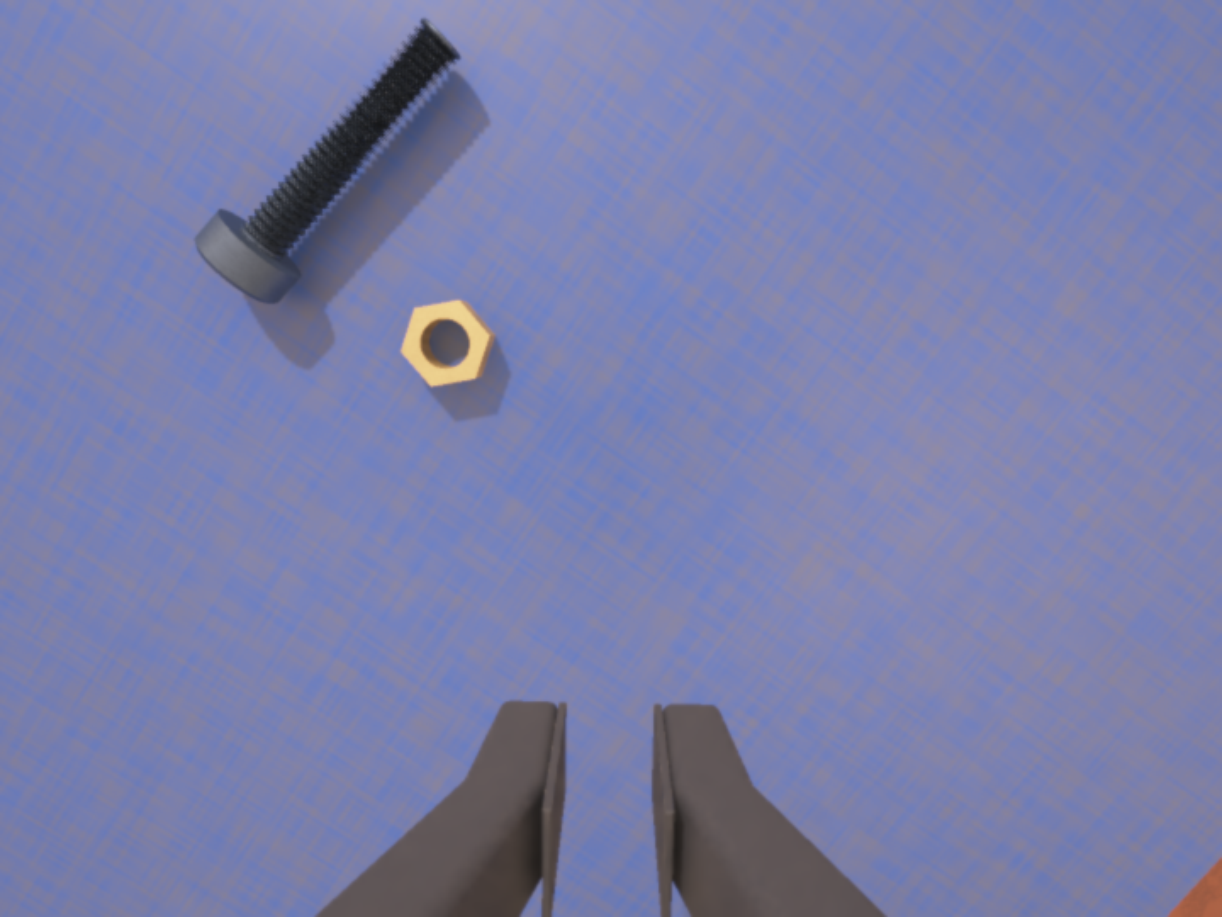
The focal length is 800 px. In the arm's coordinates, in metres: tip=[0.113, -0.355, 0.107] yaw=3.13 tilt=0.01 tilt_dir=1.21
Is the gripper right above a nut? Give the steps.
Nut: pixel (423, 350)
Spot straight below the gripper: (613, 581)
Error right in the image: about -0.049 m
Error up in the image: about 0.061 m
Image right, in the arm's axes = (cos(yaw), sin(yaw)) = (cos(3.13), sin(3.13)) = (-1.000, 0.012)
Image up, in the arm's axes = (-sin(yaw), cos(yaw)) = (-0.012, -1.000)
Move = error right * image right + error up * image up = -0.049 * (-1.000, 0.012) + 0.061 * (-0.012, -1.000) = (0.048, -0.062) m
New position = tip + move = (0.113, -0.355) + (0.048, -0.062) = (0.161, -0.417) m
Length of the move = sqrt(0.048^2 + (-0.062)^2) = 0.078 m
Lined up (within 0.02 m)? 0.078 >= 0.02, so no
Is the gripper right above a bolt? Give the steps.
Bolt: pixel (319, 175)
Spot straight below the gripper: (613, 581)
Error right in the image: about -0.070 m
Error up in the image: about 0.101 m
Image right, in the arm's axes = (cos(yaw), sin(yaw)) = (cos(3.13), sin(3.13)) = (-1.000, 0.012)
Image up, in the arm's axes = (-sin(yaw), cos(yaw)) = (-0.012, -1.000)
Move = error right * image right + error up * image up = -0.070 * (-1.000, 0.012) + 0.101 * (-0.012, -1.000) = (0.069, -0.102) m
New position = tip + move = (0.113, -0.355) + (0.069, -0.102) = (0.182, -0.457) m
Length of the move = sqrt(0.069^2 + (-0.102)^2) = 0.123 m
Lined up (within 0.02 m)? 0.123 >= 0.02, so no
